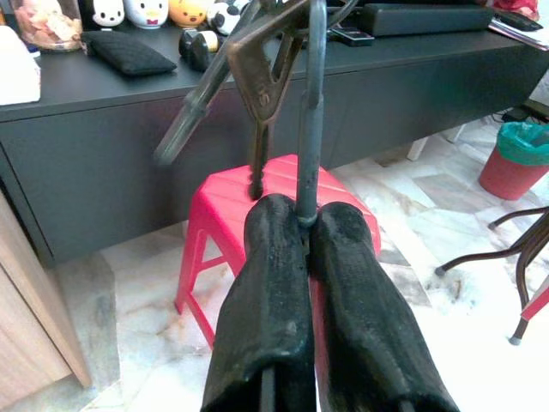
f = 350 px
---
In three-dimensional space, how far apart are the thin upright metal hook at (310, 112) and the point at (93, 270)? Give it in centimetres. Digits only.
104.5
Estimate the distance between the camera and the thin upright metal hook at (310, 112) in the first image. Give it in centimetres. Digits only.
8.8
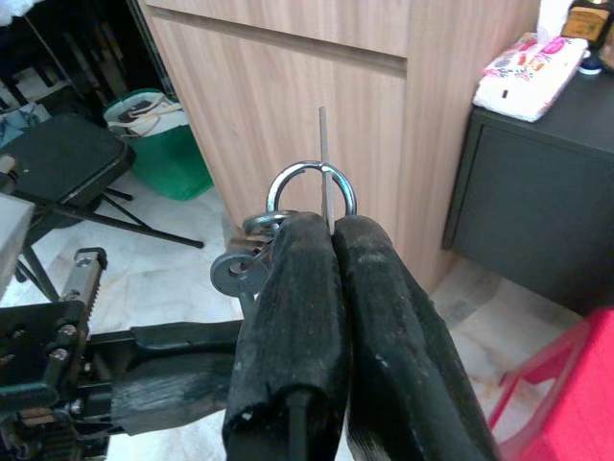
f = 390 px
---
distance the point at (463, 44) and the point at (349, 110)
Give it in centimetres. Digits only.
16.4
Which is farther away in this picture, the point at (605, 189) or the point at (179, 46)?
point at (179, 46)
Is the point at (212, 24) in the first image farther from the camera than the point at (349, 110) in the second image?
yes
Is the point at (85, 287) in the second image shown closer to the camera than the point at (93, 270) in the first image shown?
yes
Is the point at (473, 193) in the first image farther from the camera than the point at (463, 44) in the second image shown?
yes
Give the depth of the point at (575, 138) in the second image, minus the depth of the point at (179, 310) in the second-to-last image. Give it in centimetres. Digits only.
-38.1
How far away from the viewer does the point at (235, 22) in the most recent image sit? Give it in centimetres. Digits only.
58.1
